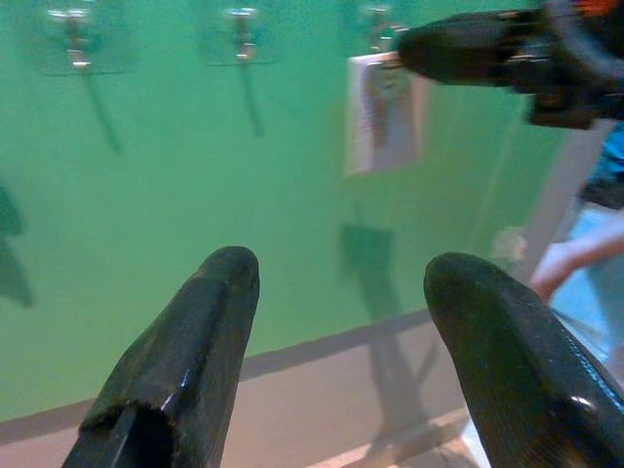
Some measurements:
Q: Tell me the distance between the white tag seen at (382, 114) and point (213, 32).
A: Approximately 0.131 metres.
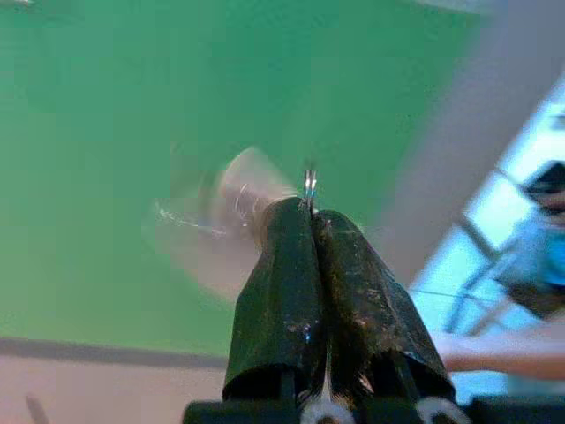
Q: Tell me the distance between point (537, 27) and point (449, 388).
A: Approximately 0.216 metres.
